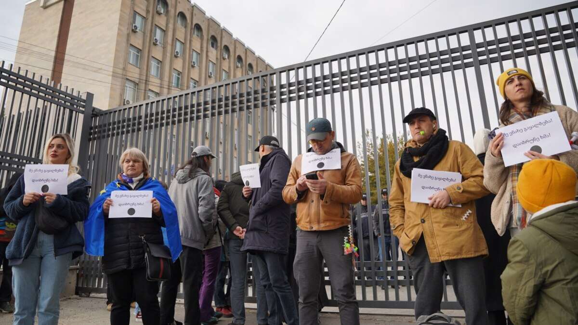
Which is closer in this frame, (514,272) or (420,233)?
(514,272)

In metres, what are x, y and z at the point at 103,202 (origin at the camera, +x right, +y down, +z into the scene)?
(-1.71, 0.37, 3.43)

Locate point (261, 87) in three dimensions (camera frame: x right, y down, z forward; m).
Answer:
(-0.44, -1.21, 5.98)

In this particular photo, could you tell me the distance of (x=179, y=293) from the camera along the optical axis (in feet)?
19.9

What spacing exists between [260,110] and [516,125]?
13.4 ft

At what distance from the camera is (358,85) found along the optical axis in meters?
5.25

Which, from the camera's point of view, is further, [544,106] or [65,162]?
[65,162]

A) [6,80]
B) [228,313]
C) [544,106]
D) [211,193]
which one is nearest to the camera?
[544,106]

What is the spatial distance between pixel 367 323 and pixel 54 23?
92.3ft

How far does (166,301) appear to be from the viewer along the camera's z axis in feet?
12.6

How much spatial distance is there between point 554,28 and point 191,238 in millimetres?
4972

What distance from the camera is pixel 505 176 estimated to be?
8.91ft

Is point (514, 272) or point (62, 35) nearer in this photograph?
point (514, 272)

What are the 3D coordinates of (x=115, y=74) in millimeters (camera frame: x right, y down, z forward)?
(-9428, -4760, 20141)

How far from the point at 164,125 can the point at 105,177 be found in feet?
5.55

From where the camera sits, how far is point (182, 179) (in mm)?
4414

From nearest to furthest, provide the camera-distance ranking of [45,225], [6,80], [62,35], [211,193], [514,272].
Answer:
[514,272], [45,225], [211,193], [6,80], [62,35]

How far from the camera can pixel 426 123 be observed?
10.3 feet

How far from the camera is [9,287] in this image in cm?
537

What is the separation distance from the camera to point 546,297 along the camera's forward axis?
186 centimetres

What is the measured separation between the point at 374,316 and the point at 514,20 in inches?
164

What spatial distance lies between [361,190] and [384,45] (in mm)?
2734

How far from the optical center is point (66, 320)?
5000 mm
